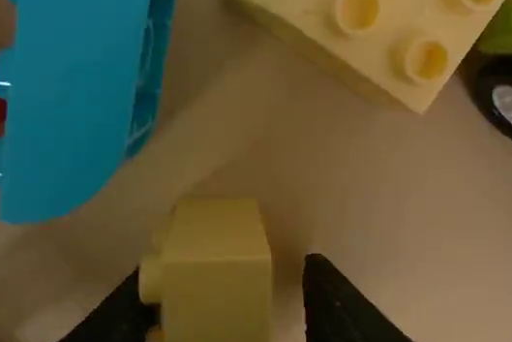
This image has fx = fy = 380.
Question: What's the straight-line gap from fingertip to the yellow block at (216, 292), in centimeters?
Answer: 3.1 centimeters

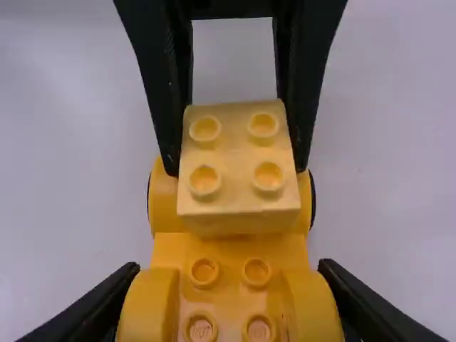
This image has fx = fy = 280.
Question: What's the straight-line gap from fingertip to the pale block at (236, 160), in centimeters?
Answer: 4.1 centimeters

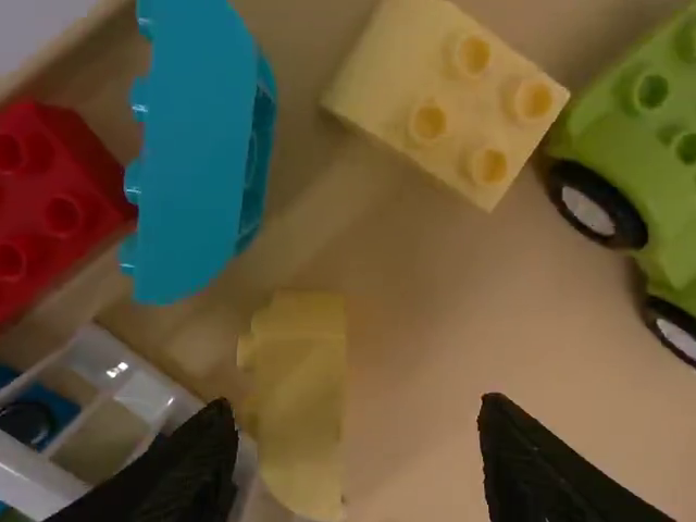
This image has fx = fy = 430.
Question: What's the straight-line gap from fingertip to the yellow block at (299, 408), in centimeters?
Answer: 1.4 centimeters

